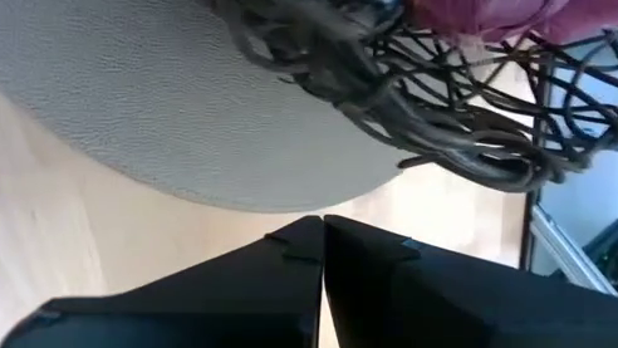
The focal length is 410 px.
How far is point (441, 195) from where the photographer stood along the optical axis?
32.9 centimetres

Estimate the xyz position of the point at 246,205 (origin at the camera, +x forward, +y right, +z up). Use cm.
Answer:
(20.3, -3.1, -1.6)

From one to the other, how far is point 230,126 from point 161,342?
15.8 cm

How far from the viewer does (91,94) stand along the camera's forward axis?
0.475 ft

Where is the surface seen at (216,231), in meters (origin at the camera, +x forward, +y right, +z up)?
(0.194, -0.045, -0.028)

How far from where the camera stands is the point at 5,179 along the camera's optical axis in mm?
133

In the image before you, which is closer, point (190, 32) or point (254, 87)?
point (190, 32)

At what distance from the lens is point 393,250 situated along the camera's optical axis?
2.87 inches

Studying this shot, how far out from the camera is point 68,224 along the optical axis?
150 millimetres

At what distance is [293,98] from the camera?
206 mm

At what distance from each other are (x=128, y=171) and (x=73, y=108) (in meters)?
0.032

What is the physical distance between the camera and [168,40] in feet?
0.522

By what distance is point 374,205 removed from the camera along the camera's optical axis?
0.272 meters

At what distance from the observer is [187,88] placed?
16.9 cm

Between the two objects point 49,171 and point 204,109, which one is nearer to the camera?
point 49,171

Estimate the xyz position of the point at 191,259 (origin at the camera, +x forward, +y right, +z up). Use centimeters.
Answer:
(18.8, -5.5, -4.0)

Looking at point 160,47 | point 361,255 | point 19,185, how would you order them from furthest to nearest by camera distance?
point 160,47, point 19,185, point 361,255

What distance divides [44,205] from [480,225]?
0.356 m

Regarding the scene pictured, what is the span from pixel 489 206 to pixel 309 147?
0.246m

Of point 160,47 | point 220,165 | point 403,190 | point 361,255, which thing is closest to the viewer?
point 361,255

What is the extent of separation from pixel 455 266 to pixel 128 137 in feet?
0.449

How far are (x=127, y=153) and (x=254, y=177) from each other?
64mm

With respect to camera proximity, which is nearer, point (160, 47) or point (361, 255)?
point (361, 255)
